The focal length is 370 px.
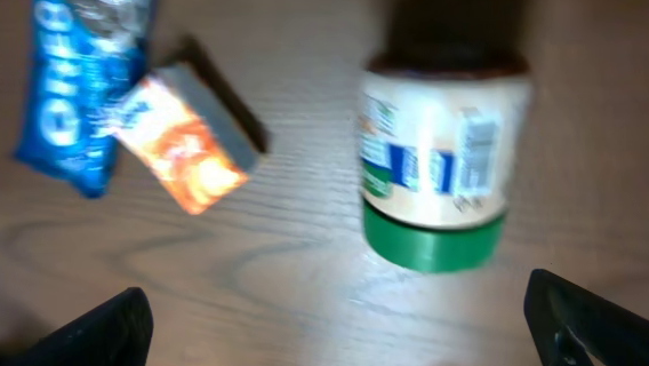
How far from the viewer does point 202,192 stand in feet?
0.690

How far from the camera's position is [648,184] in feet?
0.592

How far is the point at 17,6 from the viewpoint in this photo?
21.8cm

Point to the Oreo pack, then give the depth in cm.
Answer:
[80, 80], 20.8 cm

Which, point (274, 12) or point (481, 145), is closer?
point (481, 145)

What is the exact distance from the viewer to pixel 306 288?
0.270 meters

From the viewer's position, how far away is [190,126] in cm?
19.4

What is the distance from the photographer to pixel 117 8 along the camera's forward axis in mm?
182

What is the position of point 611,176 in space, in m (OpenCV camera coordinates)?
(0.144, -0.003, 0.183)

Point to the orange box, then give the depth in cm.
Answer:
(183,143), 19.9 cm

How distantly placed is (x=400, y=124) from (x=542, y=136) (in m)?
0.094

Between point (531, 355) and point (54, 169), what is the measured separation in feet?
0.924

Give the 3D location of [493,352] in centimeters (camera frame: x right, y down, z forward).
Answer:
(11.8, 11.8, 25.8)

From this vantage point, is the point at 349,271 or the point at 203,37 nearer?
the point at 203,37

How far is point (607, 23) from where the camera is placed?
15.4 centimetres

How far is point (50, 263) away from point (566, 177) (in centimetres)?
39.8

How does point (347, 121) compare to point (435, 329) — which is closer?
point (347, 121)

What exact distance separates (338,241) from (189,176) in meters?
0.101

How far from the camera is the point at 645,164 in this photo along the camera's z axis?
176mm
